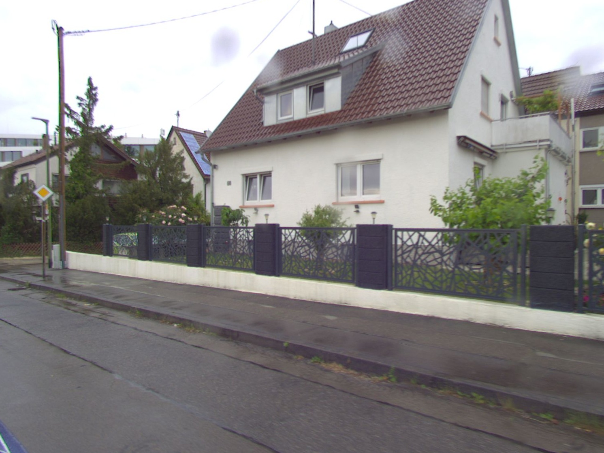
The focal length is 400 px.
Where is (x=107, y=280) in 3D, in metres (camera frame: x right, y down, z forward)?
(-6.36, 1.72, 13.43)

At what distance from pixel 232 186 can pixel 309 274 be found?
754 centimetres

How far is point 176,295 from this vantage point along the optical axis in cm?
1102

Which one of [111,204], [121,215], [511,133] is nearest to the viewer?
[511,133]

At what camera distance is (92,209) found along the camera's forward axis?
25745 mm

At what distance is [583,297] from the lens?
5.14 metres

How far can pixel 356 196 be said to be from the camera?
12.2 m

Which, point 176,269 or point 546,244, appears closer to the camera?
point 546,244

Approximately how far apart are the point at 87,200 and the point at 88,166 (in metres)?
3.41

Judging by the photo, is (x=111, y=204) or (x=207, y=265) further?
(x=111, y=204)

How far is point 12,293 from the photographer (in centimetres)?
1181

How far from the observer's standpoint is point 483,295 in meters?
6.38

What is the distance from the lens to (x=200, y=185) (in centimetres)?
3696

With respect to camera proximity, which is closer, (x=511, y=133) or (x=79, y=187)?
(x=511, y=133)

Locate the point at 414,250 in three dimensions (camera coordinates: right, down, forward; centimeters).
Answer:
(185, 38, 658)

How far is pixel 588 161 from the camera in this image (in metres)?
19.1

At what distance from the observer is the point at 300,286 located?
316 inches

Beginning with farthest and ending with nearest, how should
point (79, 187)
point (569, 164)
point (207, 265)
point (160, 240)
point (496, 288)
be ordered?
point (79, 187) → point (569, 164) → point (160, 240) → point (207, 265) → point (496, 288)

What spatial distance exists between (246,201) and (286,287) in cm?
779

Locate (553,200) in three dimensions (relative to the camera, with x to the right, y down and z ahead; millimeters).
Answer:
(4282, -431, 6762)

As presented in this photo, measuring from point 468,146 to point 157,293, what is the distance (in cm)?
894

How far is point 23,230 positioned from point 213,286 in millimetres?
20915

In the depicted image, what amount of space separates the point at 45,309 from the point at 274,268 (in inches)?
200
